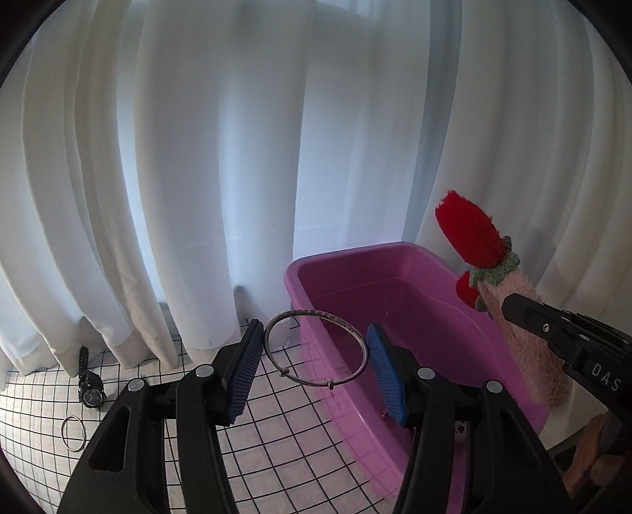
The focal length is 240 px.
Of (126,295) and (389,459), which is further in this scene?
(126,295)

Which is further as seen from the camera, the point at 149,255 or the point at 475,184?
the point at 475,184

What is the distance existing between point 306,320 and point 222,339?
0.550ft

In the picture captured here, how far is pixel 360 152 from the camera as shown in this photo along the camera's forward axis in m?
0.330

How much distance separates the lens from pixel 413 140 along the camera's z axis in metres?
0.317

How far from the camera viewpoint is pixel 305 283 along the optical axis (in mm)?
340

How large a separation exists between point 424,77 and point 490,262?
299 mm

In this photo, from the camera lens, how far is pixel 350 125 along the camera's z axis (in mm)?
305

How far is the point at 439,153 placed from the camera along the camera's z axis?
0.358 meters

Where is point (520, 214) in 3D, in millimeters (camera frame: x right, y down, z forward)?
(336, -83, 290)

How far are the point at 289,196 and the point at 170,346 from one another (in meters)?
0.308

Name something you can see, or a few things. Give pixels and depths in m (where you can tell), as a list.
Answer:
- black watch [90,390]
- small silver ring [73,433]
- black grid [277,435]: 0.291 m
- large silver bangle [348,328]
- purple bin [411,328]: 0.430 m

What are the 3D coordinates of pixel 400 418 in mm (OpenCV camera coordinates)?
(27, 50, 64)

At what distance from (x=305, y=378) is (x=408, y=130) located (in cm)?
43.0

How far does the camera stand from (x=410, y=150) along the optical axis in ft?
1.065

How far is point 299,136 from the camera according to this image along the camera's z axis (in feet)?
0.793

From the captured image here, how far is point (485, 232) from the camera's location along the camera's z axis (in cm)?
14.3

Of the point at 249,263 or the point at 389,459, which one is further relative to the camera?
the point at 249,263
